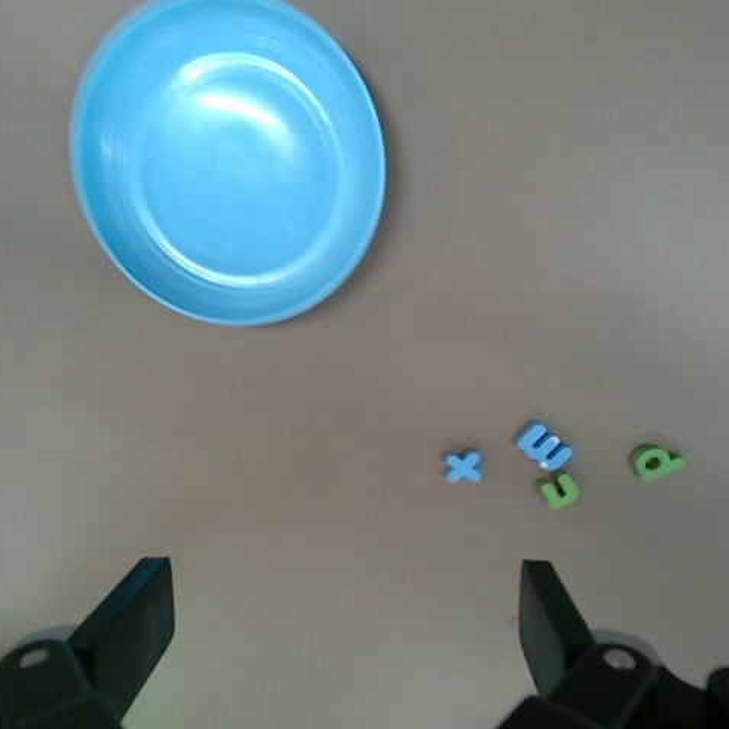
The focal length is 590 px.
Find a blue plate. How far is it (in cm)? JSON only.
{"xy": [228, 151], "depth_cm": 38.2}
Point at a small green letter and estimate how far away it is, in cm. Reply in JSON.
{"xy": [653, 462], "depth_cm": 43.6}
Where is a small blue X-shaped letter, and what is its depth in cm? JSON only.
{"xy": [463, 463], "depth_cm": 44.1}
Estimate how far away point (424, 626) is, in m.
0.496
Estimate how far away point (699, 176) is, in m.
0.376
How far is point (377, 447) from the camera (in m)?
0.448
